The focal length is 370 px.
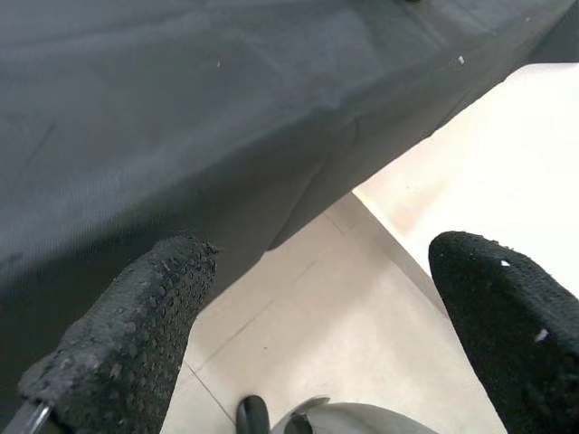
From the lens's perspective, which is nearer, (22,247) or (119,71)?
(22,247)

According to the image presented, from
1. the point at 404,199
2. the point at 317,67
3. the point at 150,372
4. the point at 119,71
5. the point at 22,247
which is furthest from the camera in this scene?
the point at 404,199

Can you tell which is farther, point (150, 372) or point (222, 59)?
point (222, 59)

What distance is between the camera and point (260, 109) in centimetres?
17.2

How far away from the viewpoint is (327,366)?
83.2 centimetres

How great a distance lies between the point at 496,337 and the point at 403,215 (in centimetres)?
98.2

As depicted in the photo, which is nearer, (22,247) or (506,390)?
(506,390)

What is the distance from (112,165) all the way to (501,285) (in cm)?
12.4

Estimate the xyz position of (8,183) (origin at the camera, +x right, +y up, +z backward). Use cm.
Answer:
(-8.9, 1.1, -11.4)

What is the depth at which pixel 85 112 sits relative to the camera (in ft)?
0.443

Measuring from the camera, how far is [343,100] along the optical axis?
0.675 ft

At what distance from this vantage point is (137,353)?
2.40 inches

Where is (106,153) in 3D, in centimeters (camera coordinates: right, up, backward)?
(-6.7, 2.3, -13.1)

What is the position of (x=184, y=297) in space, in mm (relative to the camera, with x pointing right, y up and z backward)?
(-24, -17, -79)

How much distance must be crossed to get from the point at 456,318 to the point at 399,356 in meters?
0.899

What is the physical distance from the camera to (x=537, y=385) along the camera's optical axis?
6.2cm

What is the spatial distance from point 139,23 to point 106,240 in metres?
0.105

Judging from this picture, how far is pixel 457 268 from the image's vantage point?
3.51 inches

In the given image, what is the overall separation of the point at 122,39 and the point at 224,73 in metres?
0.045

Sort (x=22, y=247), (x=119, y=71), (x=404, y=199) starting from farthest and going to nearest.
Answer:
1. (x=404, y=199)
2. (x=119, y=71)
3. (x=22, y=247)

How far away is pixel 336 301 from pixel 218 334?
290 millimetres

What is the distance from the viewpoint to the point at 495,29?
0.336 m

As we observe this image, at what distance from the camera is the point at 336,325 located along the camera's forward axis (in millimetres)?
874
